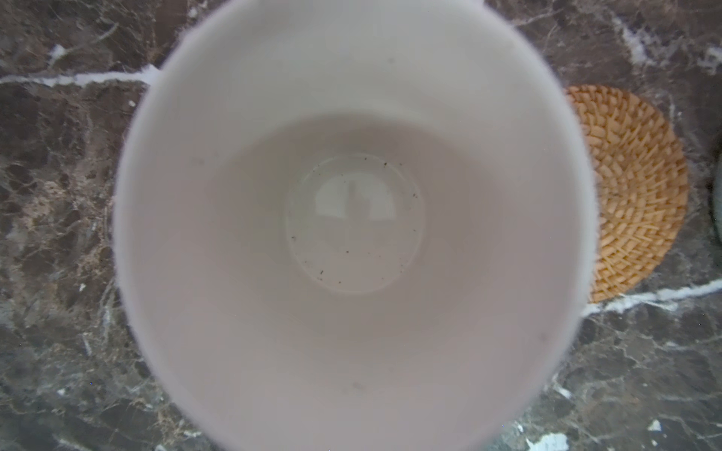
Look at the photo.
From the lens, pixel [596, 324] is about 13.9 cm away.
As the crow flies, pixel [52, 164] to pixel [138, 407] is 14.1 cm.
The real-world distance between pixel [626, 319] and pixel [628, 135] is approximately 9.2 cm.
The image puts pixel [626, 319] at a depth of 13.9 cm.
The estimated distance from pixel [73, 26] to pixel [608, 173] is 29.6 cm.
